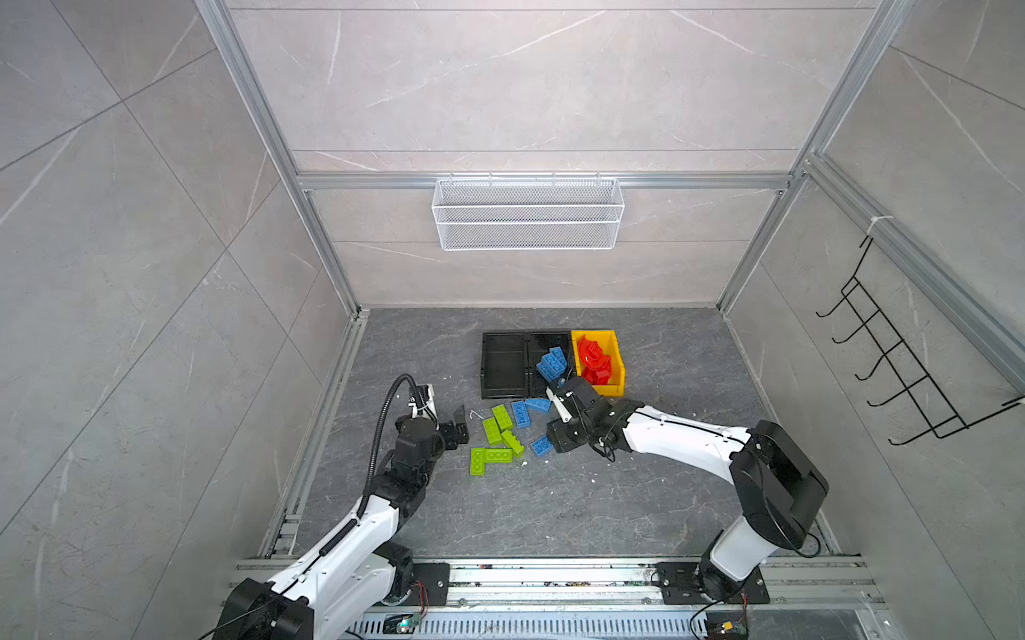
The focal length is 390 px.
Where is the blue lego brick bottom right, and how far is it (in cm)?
(557, 352), 108.5 cm
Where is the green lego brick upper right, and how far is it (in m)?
(503, 419), 0.959 m
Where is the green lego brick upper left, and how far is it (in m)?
(494, 436), 0.935 m
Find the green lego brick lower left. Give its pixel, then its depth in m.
(477, 455), 0.920 m
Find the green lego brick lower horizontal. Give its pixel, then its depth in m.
(490, 455), 0.914 m
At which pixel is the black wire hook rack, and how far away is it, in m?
(866, 314), 0.767 m
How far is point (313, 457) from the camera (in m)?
0.938
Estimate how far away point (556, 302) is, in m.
1.258
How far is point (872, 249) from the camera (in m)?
0.745
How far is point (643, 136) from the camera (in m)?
0.869
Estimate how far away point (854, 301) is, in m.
0.797
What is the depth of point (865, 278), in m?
0.775
